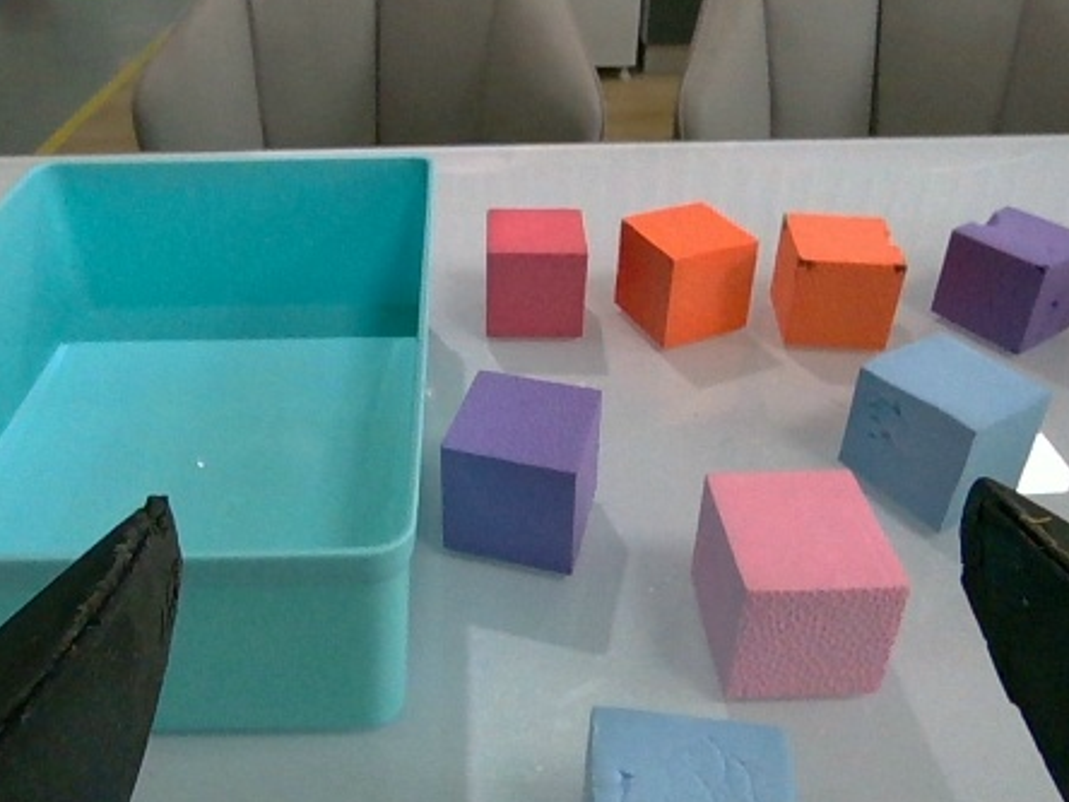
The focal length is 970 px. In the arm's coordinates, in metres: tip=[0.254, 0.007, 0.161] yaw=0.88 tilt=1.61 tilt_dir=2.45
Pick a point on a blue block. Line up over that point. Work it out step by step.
Blue block: pixel (940, 427)
Where the gripper would land: below the picture
Error right in the picture ≈ 0.211 m
Error up in the picture ≈ 0.261 m
Picture right, in the arm's axes = (cos(yaw), sin(yaw)) = (cos(0.88), sin(0.88)) = (0.637, 0.771)
Picture up, in the arm's axes = (-sin(yaw), cos(yaw)) = (-0.771, 0.637)
Move = error right × picture right + error up × picture up = 0.211 × (0.637, 0.771) + 0.261 × (-0.771, 0.637) = (-0.067, 0.329) m
Target = tip + move = (0.254, 0.007) + (-0.067, 0.329) = (0.187, 0.336) m
Length of the move = √((-0.067)² + 0.329²) = 0.336 m
Lined up before moving (within 0.02 m)? 0.336 ≥ 0.02, so no
